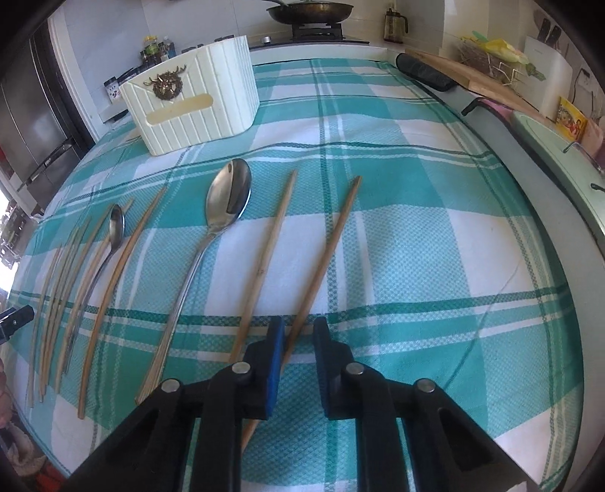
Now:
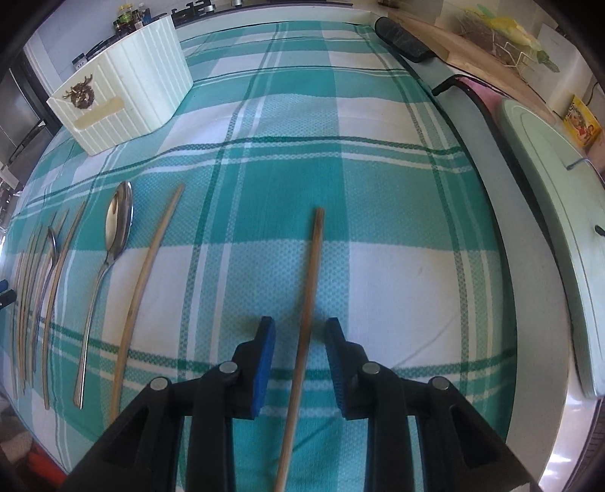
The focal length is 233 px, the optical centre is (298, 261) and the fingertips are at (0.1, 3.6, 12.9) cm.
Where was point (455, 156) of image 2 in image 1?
[488, 158]
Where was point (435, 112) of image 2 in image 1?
[466, 129]
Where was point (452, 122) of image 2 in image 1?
[479, 135]
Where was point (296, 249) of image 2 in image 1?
[415, 211]
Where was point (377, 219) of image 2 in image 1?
[456, 196]
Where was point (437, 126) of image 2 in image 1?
[470, 138]
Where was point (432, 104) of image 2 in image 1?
[461, 123]
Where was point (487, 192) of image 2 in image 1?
[515, 179]
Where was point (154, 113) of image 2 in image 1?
[239, 118]
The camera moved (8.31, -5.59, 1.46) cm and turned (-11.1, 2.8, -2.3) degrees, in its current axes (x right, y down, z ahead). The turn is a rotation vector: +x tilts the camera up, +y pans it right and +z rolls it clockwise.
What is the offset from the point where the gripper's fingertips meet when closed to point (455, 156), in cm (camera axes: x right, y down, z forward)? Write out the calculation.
In image 1: (488, 158)
Lens distortion: too large to triangulate
Depth ≈ 15.5 cm
Right of the camera ≈ 13.8 cm
Down from the camera ≈ -9.2 cm
Offset = (right, down, depth) - fingertips = (13.8, -9.2, 15.5) - (0.1, 3.6, 12.9) = (13.7, -12.8, 2.6) cm
Would closing now pinch that exact spot? no
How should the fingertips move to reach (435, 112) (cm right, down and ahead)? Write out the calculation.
In image 1: (466, 129)
Lens distortion: too large to triangulate
Depth ≈ 17.4 cm
Right of the camera ≈ 14.3 cm
Down from the camera ≈ -15.5 cm
Offset = (right, down, depth) - fingertips = (14.3, -15.5, 17.4) - (0.1, 3.6, 12.9) = (14.2, -19.1, 4.5) cm
Would closing now pinch that exact spot? no
